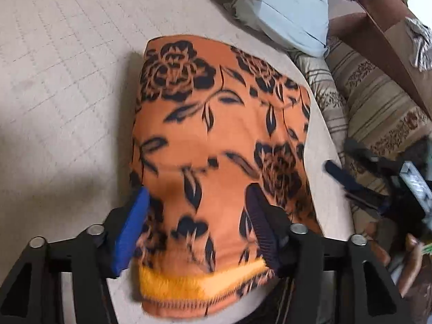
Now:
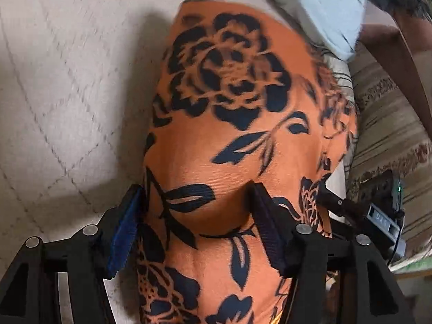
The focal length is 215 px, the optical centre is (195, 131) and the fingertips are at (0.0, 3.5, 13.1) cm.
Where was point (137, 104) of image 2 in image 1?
[126, 110]
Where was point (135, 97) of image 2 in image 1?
[125, 107]
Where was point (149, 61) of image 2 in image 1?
[133, 82]
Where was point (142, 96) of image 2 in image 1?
[130, 102]
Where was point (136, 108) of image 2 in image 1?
[128, 110]
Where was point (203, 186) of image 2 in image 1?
[160, 137]
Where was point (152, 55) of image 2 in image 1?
[135, 78]
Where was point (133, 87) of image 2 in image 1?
[123, 101]
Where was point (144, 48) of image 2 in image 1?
[129, 76]
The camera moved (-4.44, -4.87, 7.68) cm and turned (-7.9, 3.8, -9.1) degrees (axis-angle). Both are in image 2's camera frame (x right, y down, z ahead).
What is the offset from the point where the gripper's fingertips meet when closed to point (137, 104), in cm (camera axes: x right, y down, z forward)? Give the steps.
Match in image 1: (126, 110)
Lens distortion: small
Without the rotation = (126, 110) rotated by (7.9, -3.8, 9.1) degrees = (115, 66)
Shift in y = 66 - 104 = -38 px
Pixels from centre = 66 - 131 = -65 px
Depth = (focal length * move down - pixels from centre * move ahead) / shift = (215 * (-4.87) - (-65) * 7.68) / (-38) = (-1047.05 - (-499.2)) / (-38) = -547.85 / (-38) = 14.4 cm
Right of the camera = (x - centre x) * depth / focal length = (137 - 195) * 14.4 / 215 = -3.9 cm
Down from the camera = (y - centre y) * depth / focal length = (104 - 131) * 14.4 / 215 = -1.8 cm
Offset = (right, down, depth) - fingertips = (-3.9, -1.8, 14.4) - (0.0, 3.5, 13.1) = (-3.9, -5.3, 1.3) cm
Between the fingers? no
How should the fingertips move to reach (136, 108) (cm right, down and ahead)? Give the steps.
Match in image 1: (128, 110)
Lens distortion: small
Without the rotation = (128, 110) rotated by (7.9, -3.8, 9.1) degrees = (117, 67)
Shift in y = 67 - 108 = -41 px
Pixels from centre = 67 - 131 = -64 px
Depth = (focal length * move down - pixels from centre * move ahead) / shift = (215 * (-4.87) - (-64) * 7.68) / (-41) = (-1047.05 - (-491.52)) / (-41) = -555.53 / (-41) = 13.5 cm
Right of the camera = (x - centre x) * depth / focal length = (136 - 195) * 13.5 / 215 = -3.7 cm
Down from the camera = (y - centre y) * depth / focal length = (108 - 131) * 13.5 / 215 = -1.4 cm
Offset = (right, down, depth) - fingertips = (-3.7, -1.4, 13.5) - (0.0, 3.5, 13.1) = (-3.7, -4.9, 0.4) cm
Between the fingers? no
